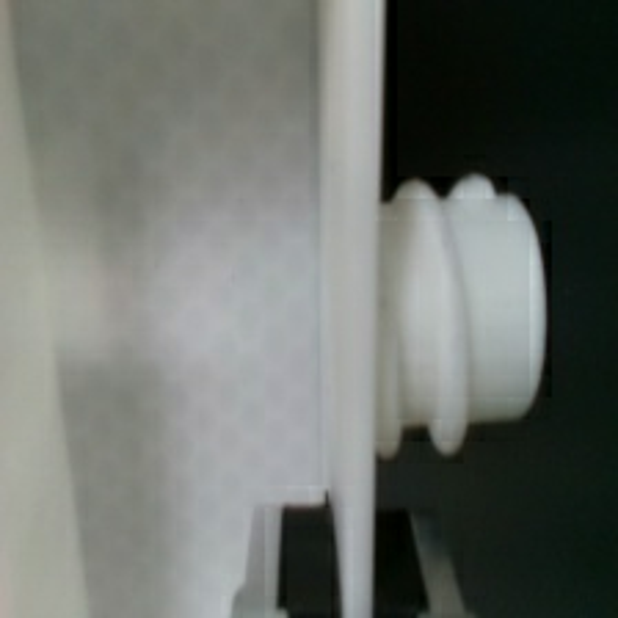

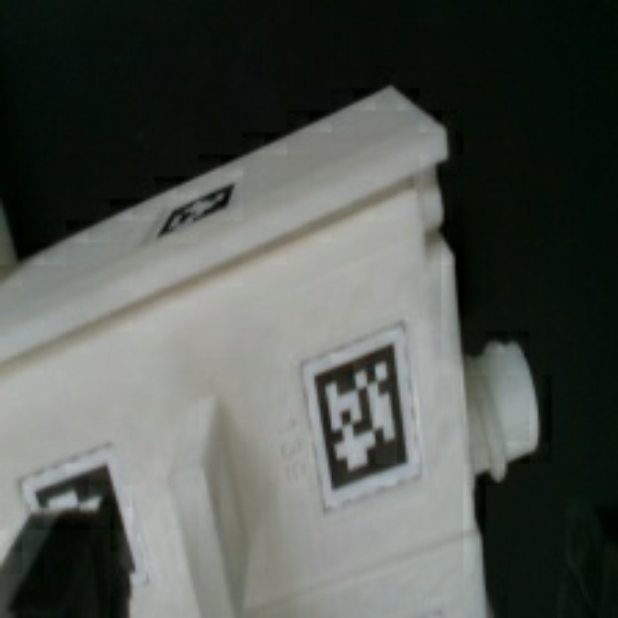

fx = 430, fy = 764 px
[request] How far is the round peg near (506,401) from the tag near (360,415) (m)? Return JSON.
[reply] {"value_m": 0.051}
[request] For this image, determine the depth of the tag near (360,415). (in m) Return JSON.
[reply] {"value_m": 0.108}
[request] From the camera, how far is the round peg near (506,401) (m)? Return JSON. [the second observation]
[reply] {"value_m": 0.130}
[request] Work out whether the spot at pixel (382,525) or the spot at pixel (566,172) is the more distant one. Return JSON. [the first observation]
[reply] {"value": "spot at pixel (566,172)"}
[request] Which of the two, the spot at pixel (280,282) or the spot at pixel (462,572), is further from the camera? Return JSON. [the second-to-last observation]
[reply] {"value": "spot at pixel (462,572)"}
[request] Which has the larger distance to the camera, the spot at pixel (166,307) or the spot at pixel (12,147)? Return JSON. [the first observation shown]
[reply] {"value": "spot at pixel (166,307)"}
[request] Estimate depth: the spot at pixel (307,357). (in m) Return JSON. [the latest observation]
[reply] {"value_m": 0.104}
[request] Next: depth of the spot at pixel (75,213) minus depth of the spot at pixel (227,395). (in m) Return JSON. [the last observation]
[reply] {"value_m": 0.046}
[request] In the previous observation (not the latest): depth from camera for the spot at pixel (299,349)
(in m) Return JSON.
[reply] {"value_m": 0.101}
